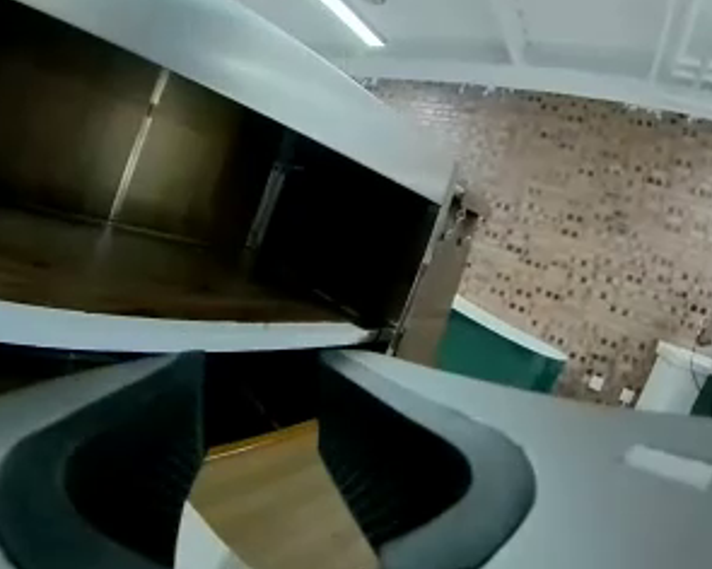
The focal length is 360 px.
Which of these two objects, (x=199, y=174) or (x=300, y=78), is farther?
(x=199, y=174)

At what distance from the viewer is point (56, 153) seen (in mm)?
456

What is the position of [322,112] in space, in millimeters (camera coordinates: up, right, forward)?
(167, -28, 328)

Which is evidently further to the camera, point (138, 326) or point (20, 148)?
point (20, 148)

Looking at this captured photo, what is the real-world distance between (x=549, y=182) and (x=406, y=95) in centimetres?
168.0

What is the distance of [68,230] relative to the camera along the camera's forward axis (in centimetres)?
44.1

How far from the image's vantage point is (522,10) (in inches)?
94.67

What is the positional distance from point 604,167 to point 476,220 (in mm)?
2741

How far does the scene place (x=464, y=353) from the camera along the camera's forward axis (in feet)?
8.496

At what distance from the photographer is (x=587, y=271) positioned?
2.859m

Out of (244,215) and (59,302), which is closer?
(59,302)

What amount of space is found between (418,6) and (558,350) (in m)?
3.180

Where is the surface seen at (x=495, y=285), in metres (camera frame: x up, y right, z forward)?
(-0.039, 1.196, 3.207)

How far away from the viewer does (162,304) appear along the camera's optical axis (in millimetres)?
367

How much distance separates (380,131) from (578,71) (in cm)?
340.5

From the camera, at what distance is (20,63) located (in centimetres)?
34.5

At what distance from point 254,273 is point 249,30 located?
48.9cm

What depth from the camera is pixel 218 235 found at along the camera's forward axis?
0.784 metres

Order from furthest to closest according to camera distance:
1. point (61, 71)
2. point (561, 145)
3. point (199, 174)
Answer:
point (561, 145), point (199, 174), point (61, 71)

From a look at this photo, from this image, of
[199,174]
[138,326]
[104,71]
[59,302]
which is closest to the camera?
[59,302]

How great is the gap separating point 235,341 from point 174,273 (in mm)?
158

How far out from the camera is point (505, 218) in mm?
3141

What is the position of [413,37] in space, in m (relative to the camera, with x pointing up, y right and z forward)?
(2.547, 0.736, 3.331)
